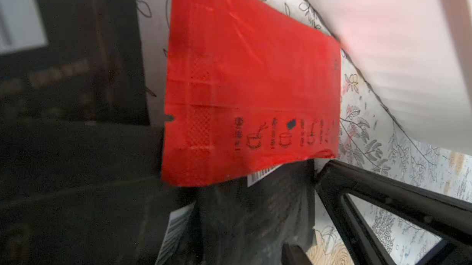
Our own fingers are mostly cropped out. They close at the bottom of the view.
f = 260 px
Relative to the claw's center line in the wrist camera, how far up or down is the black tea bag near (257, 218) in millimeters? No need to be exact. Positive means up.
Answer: +7
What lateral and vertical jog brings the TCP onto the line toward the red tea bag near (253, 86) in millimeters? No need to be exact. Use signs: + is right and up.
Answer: (+6, +58)
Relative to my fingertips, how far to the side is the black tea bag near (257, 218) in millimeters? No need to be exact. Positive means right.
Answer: +9
